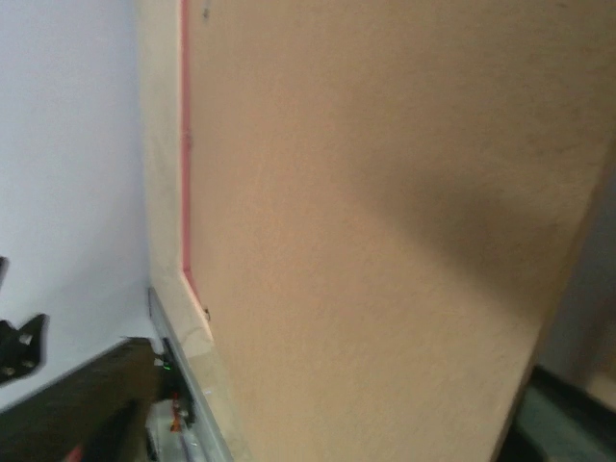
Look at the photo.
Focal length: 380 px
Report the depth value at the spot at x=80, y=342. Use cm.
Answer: Roughly 89.1 cm
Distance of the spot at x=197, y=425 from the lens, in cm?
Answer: Roughly 57.9 cm
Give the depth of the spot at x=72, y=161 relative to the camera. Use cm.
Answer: Roughly 78.0 cm
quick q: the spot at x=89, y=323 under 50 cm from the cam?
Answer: No
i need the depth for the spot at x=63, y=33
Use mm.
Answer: Roughly 712 mm
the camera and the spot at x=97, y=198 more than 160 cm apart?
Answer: No
